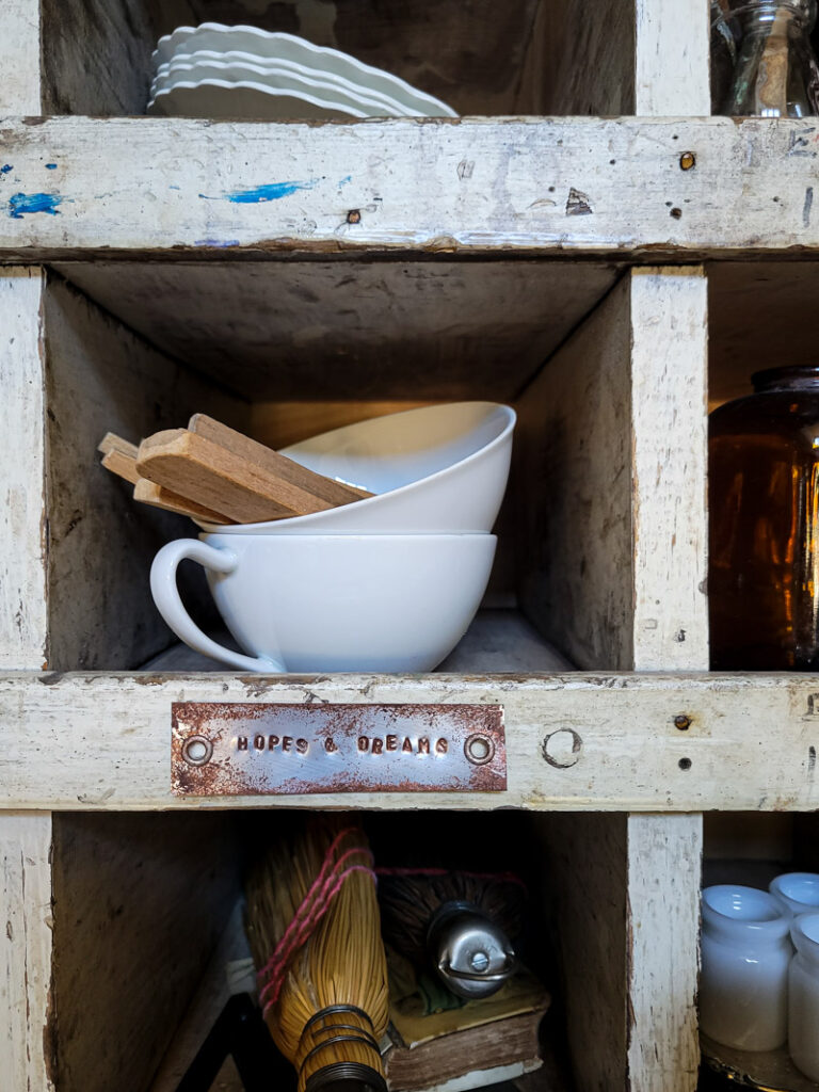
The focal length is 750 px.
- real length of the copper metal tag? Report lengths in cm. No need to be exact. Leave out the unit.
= 12
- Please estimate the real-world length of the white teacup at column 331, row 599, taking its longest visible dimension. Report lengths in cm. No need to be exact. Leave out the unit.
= 13
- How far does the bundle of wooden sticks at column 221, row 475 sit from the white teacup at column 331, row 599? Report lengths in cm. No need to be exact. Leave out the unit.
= 6
